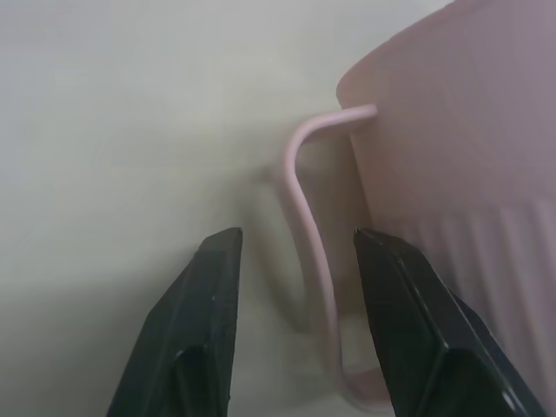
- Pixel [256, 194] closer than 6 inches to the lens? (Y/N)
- Y.
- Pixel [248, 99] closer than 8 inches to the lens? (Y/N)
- Y.
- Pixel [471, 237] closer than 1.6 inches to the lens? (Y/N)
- N.
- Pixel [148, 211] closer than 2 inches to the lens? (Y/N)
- N.
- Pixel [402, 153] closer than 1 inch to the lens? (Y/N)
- N.
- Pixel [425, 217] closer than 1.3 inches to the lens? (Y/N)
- N.
